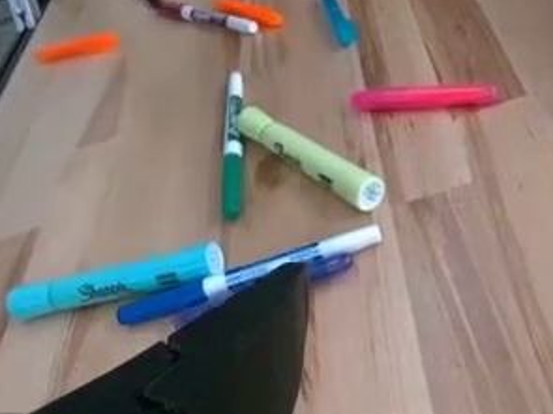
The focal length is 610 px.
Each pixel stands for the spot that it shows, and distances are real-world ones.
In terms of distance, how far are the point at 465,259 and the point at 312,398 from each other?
8.9 cm

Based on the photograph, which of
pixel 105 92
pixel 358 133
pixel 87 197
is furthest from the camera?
pixel 105 92

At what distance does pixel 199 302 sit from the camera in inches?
12.32

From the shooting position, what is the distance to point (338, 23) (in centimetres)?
43.0

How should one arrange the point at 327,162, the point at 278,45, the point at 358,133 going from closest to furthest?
the point at 327,162 → the point at 358,133 → the point at 278,45

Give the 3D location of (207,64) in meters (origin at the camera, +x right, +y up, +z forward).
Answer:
(-0.050, 0.109, 0.479)

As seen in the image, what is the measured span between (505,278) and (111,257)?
22.5 centimetres

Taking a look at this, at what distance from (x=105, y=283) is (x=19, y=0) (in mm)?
481

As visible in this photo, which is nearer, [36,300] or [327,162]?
[327,162]

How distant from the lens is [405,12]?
0.418 metres

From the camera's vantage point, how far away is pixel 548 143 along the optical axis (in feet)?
0.944

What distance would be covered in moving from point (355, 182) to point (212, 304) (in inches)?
3.59

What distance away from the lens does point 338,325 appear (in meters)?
0.275

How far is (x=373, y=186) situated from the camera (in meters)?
0.304

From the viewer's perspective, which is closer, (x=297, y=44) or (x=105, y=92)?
(x=297, y=44)

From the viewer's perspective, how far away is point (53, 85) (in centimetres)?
56.0

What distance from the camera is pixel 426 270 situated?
0.272 meters

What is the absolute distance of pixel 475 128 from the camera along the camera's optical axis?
1.035 ft

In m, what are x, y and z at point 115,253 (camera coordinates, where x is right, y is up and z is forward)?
(-0.089, -0.026, 0.373)

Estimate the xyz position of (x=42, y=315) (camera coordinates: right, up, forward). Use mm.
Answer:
(-123, -58, 364)

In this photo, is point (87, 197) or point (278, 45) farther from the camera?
point (278, 45)

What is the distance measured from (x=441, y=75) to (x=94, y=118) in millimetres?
269
